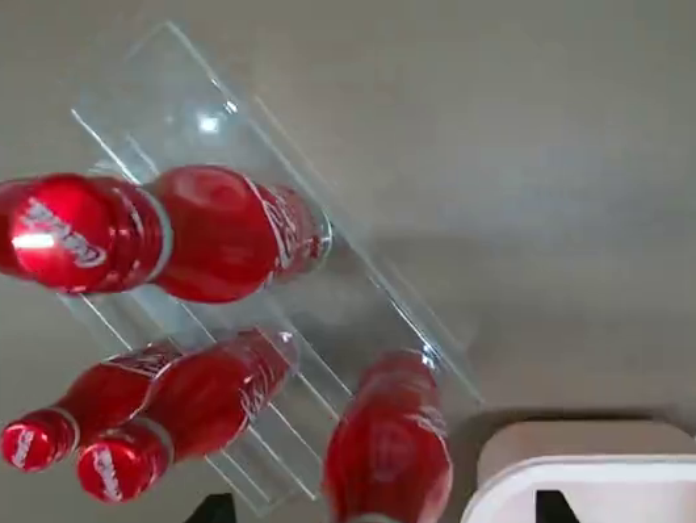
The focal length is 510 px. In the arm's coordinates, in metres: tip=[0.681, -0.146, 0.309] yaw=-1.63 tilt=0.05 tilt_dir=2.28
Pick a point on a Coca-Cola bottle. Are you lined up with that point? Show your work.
Coca-Cola bottle: pixel (384, 486)
Where the gripper would land: (390, 494)
Error right in the image ≈ -0.002 m
Error up in the image ≈ 0.001 m
Image right, in the arm's axes = (cos(yaw), sin(yaw)) = (cos(-1.63), sin(-1.63)) = (-0.059, -0.998)
Image up, in the arm's axes = (-sin(yaw), cos(yaw)) = (0.998, -0.059)
Move = error right · image right + error up · image up = -0.002 · (-0.059, -0.998) + 0.001 · (0.998, -0.059) = (0.001, 0.002) m
New position = tip + move = (0.681, -0.146) + (0.001, 0.002) = (0.682, -0.144) m
Length of the move = √(0.001² + 0.002²) = 0.002 m
Lined up (within 0.02 m)? 0.002 < 0.02, so yes
